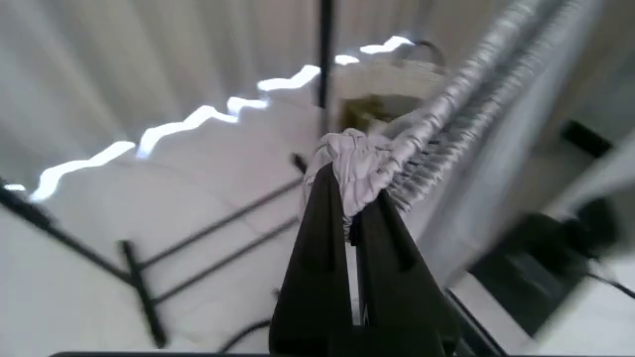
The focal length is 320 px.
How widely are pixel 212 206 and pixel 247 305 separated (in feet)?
1.35

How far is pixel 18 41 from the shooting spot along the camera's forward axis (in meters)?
0.94

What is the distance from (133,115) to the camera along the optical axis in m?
1.28

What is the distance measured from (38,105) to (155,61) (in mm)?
407

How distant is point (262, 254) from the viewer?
1147mm

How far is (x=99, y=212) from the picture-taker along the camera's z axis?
122.2cm

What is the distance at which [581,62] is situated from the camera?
3.931ft

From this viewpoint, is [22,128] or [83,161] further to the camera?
[83,161]

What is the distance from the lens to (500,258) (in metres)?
0.58

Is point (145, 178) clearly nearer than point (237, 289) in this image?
No

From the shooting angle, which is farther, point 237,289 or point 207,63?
point 207,63

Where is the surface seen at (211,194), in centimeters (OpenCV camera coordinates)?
(-41.3, 5.6, 128.4)

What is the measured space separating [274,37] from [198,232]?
2.969 feet

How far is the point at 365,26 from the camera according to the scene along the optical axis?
5.447 ft

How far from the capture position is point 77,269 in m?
1.10

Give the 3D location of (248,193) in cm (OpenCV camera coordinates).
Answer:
(-26.7, 5.3, 129.1)

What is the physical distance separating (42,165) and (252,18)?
3.264ft

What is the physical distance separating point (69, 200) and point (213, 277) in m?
0.68

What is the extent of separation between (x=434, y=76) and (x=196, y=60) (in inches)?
35.70

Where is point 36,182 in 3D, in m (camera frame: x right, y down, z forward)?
(-1.073, 0.007, 1.228)

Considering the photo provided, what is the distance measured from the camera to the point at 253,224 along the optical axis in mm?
1211
